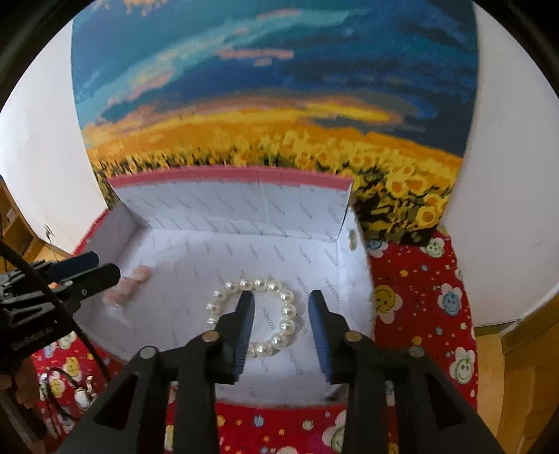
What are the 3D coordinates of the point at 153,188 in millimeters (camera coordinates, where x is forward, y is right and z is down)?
(199, -138, -58)

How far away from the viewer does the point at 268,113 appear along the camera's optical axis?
16.0 centimetres

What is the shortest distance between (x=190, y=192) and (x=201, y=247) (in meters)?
0.063

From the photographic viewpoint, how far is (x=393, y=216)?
203 mm

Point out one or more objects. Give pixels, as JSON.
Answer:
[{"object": "pearl bracelet", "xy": [258, 314]}]

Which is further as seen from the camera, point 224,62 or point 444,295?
point 444,295

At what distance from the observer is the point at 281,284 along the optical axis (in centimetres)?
19.4

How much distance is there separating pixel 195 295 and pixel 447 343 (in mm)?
248

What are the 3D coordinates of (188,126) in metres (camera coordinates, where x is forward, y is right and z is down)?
(0.178, -0.092, -0.115)

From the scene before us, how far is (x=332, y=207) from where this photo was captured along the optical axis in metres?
0.182

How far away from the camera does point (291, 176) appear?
0.164 m

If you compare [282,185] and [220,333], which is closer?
[220,333]

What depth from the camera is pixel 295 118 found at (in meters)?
0.160

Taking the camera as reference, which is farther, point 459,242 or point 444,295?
point 459,242

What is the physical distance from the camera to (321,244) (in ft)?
0.734

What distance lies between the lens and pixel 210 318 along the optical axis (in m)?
0.166

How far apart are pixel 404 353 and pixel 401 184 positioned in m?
0.165

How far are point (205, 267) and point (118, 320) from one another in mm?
118
